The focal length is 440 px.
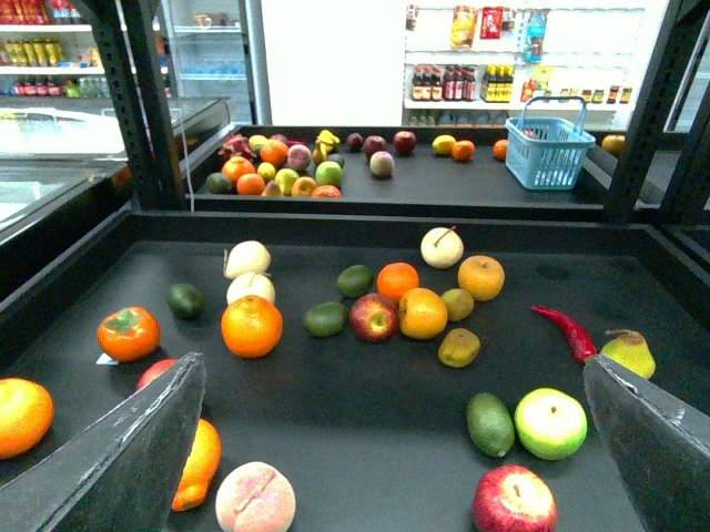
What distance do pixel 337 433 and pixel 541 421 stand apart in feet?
0.851

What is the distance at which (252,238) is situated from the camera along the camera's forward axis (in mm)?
1048

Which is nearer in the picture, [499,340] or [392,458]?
[392,458]

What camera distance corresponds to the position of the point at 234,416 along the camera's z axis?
2.020 feet

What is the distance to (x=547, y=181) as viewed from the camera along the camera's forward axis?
1345 millimetres

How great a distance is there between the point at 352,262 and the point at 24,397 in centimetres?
61.6

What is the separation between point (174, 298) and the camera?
0.780 m

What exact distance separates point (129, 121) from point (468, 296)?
84.0 cm

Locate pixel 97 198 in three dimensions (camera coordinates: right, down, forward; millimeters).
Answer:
(-644, -180, 1093)

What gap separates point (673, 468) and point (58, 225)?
3.713 ft

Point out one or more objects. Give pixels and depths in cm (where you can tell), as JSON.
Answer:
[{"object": "dark deck", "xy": [334, 433], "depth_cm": 59.3}, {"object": "red chilli", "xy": [566, 330], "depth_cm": 74.7}, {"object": "lemon", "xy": [444, 145]}]

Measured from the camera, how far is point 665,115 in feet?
2.819

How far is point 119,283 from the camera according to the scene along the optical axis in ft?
2.934

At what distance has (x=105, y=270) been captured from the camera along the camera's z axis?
938 millimetres

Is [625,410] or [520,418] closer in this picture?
[625,410]

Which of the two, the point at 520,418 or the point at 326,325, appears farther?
the point at 326,325

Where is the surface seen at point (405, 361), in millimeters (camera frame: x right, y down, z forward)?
(80, 145, 707)

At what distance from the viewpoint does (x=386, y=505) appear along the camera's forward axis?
50.5 cm
